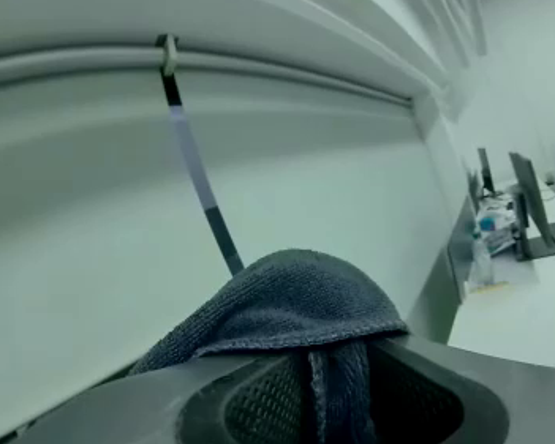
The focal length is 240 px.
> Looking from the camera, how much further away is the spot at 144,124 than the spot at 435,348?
Approx. 411 mm.
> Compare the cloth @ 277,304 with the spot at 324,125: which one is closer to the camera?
The cloth @ 277,304.
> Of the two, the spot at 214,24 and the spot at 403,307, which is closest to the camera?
The spot at 214,24.
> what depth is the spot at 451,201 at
Approx. 1579 mm.
